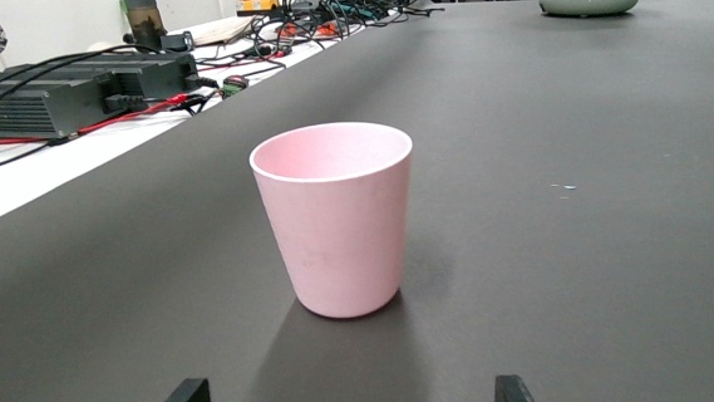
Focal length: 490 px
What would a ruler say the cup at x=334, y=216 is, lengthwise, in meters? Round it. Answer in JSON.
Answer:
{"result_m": 0.10}
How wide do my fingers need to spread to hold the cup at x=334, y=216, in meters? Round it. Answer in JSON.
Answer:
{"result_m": 0.06}
